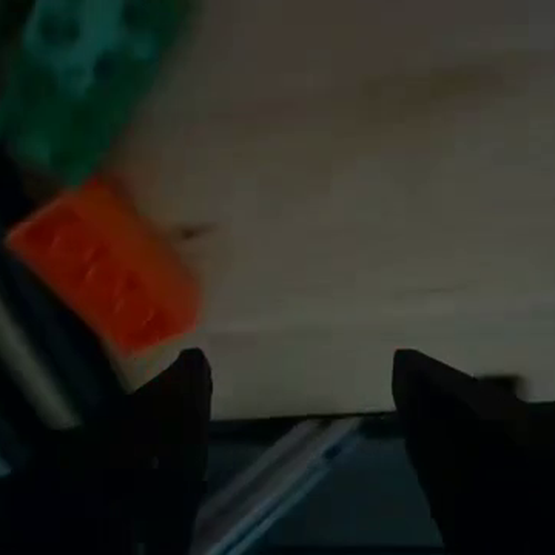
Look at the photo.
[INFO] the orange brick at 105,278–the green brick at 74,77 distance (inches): 3
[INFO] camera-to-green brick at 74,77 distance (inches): 5
